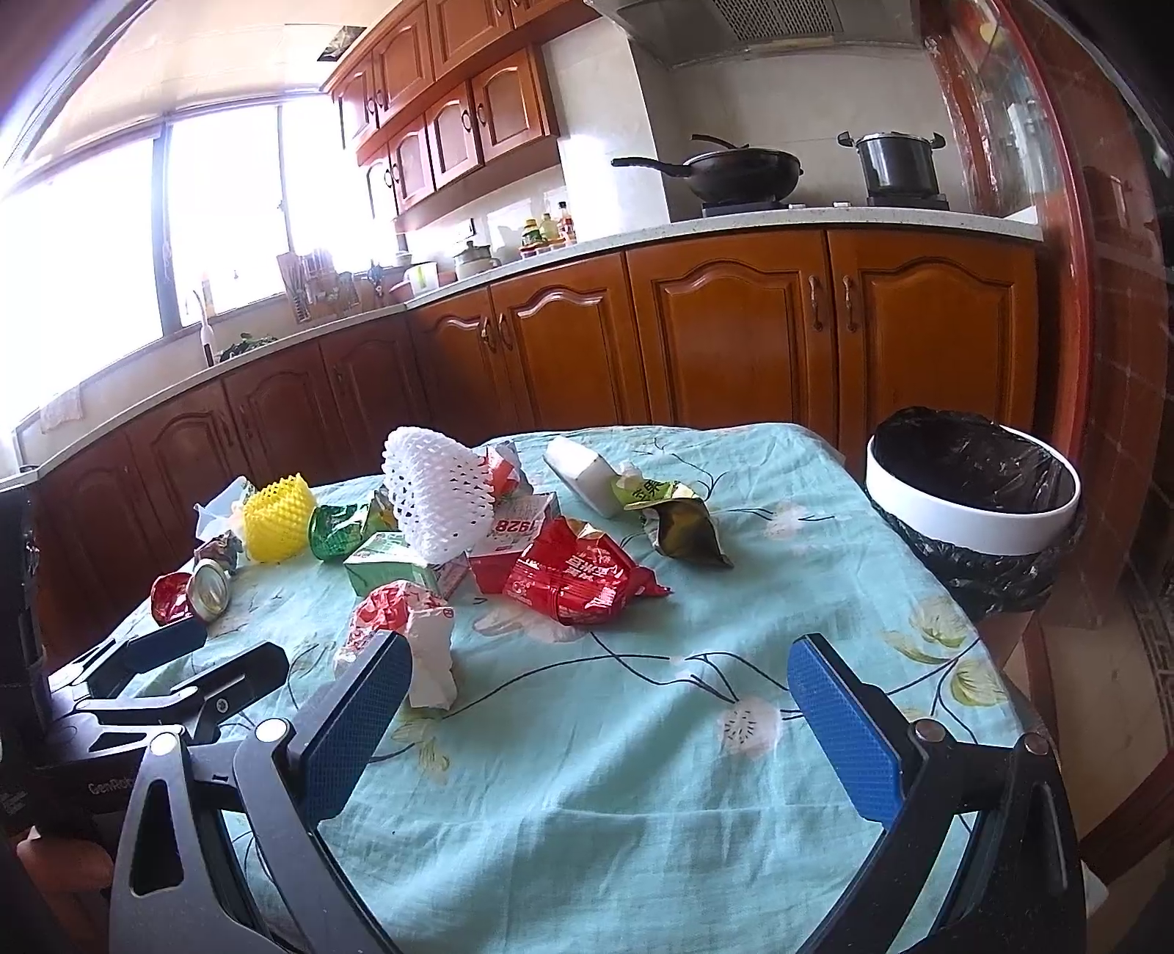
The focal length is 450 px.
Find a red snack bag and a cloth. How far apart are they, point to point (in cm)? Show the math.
Red snack bag: at (572, 574), depth: about 24.8 cm
Cloth: at (588, 800), depth: about 14.5 cm
Offset in the image plane: about 7.4 cm
Depth offset = 24.8 - 14.5 = 10.3 cm
Straight-line distance = sqrt(offset in the image plane^2 + depth offset^2) = sqrt(7.4^2 + 10.3^2) = 12.7 cm
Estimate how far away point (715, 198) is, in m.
0.94
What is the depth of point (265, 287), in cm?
136.1
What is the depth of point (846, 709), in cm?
7.5
